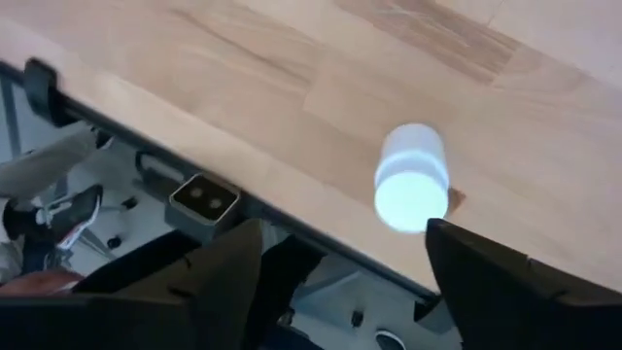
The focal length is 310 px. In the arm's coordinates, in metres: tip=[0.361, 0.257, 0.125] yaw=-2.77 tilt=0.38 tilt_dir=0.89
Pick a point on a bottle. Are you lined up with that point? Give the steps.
Bottle: at (411, 179)
Where the gripper would land: (388, 114)
Gap right in the image ~ 0.020 m
Gap up in the image ~ -0.006 m
Image right, in the arm's axes = (cos(yaw), sin(yaw)) = (cos(-2.77), sin(-2.77)) = (-0.932, -0.363)
Image up, in the arm's axes = (-sin(yaw), cos(yaw)) = (0.363, -0.932)
Move = gap right * image right + gap up * image up = 0.020 * (-0.932, -0.363) + (-0.006) * (0.363, -0.932) = (-0.021, -0.002) m
Target = tip + move = (0.361, 0.257) + (-0.021, -0.002) = (0.340, 0.255) m
Distance to move = sqrt((-0.021)**2 + (-0.002)**2) = 0.021 m
Lined up (within 0.02 m)? 0.021 >= 0.02, so no
